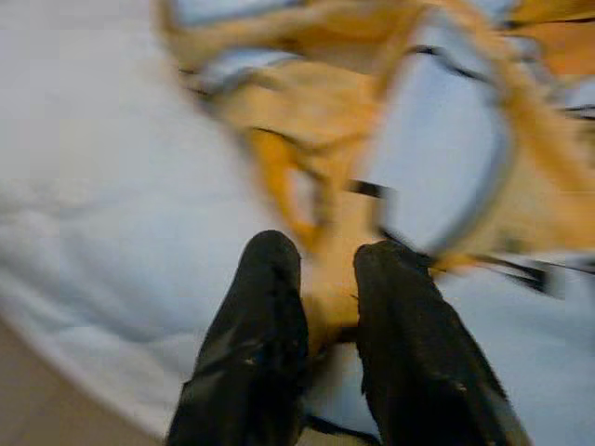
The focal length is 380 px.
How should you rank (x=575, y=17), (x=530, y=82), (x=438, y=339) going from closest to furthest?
(x=438, y=339) < (x=530, y=82) < (x=575, y=17)

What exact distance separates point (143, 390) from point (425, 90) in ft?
0.944

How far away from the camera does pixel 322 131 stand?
0.280 meters

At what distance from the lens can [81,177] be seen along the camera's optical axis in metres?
0.321

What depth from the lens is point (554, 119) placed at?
0.762ft

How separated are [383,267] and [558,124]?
21.8 centimetres

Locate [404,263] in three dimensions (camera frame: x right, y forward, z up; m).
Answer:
(0.024, 0.085, -0.010)

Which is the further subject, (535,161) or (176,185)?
(176,185)

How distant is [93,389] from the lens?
30.4 cm

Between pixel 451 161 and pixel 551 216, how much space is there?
6.5cm

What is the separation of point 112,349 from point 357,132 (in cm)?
25.6

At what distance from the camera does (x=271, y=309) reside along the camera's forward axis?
0.066m

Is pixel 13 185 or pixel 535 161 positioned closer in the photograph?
pixel 535 161

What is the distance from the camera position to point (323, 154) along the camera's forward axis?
273 mm

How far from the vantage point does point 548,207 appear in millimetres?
198

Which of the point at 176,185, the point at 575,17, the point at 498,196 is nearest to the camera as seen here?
the point at 498,196

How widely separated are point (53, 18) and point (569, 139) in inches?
24.75

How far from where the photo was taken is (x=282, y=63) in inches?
11.73

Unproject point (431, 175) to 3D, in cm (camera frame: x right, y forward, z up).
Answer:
(6.5, 18.0, 2.1)

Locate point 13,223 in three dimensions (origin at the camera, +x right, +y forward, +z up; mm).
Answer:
(-244, 324, -4)

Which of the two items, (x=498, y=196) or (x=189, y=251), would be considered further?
(x=189, y=251)

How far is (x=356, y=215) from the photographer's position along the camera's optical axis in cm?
17.8

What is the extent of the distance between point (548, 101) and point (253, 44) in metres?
0.221
